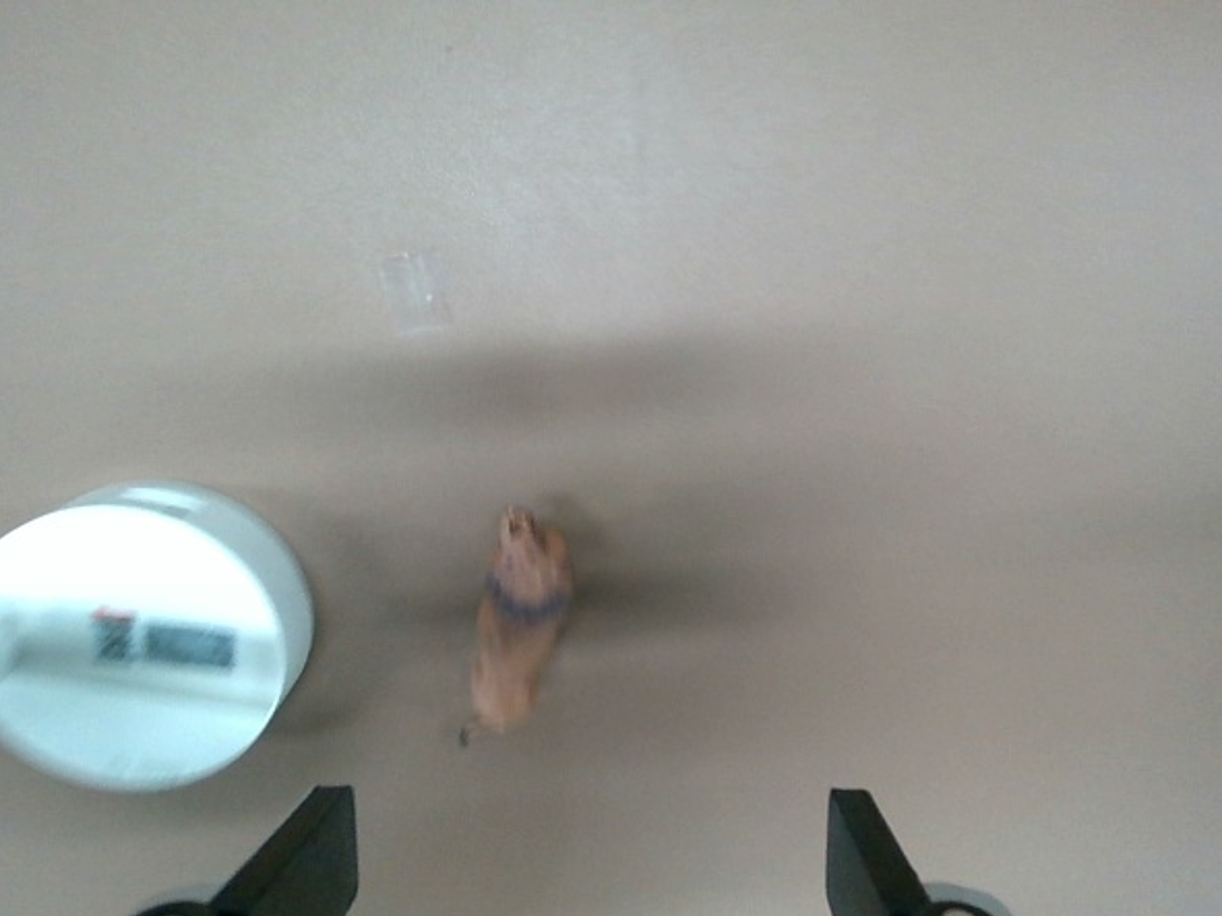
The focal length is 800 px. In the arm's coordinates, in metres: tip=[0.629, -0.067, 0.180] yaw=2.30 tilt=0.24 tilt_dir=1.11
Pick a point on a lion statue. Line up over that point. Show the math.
Lion statue: at (520, 623)
Where the gripper would land: (580, 517)
Gap right in the image ≈ -0.022 m
Gap up in the image ≈ -0.016 m
Image right, in the arm's axes = (cos(yaw), sin(yaw)) = (cos(2.30), sin(2.30)) = (-0.666, 0.746)
Image up, in the arm's axes = (-sin(yaw), cos(yaw)) = (-0.746, -0.666)
Move = gap right × image right + gap up × image up = -0.022 × (-0.666, 0.746) + (-0.016) × (-0.746, -0.666) = (0.027, -0.006) m
Target = tip + move = (0.629, -0.067) + (0.027, -0.006) = (0.656, -0.073) m
Distance to move = √(0.027² + (-0.006)²) = 0.028 m
Lined up already (within 0.02 m)? 0.028 ≥ 0.02, so no
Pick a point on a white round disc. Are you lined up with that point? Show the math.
White round disc: at (141, 635)
Where the gripper would land: (580, 517)
Gap right in the image ≈ -0.170 m
Gap up in the image ≈ -0.029 m
Image right, in the arm's axes = (cos(yaw), sin(yaw)) = (cos(2.30), sin(2.30)) = (-0.666, 0.746)
Image up, in the arm's axes = (-sin(yaw), cos(yaw)) = (-0.746, -0.666)
Move = gap right × image right + gap up × image up = -0.170 × (-0.666, 0.746) + (-0.029) × (-0.746, -0.666) = (0.135, -0.108) m
Target = tip + move = (0.629, -0.067) + (0.135, -0.108) = (0.764, -0.175) m
Distance to move = √(0.135² + (-0.108)²) = 0.173 m
Lined up (within 0.02 m)? 0.173 ≥ 0.02, so no
